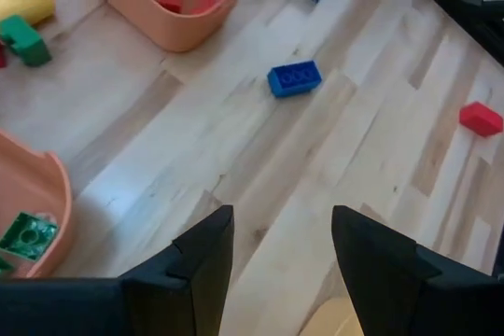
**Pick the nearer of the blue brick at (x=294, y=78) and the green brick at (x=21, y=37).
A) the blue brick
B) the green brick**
B

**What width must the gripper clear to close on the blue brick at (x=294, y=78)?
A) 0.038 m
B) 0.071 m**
A

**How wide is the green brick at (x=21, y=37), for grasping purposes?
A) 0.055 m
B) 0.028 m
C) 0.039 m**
B

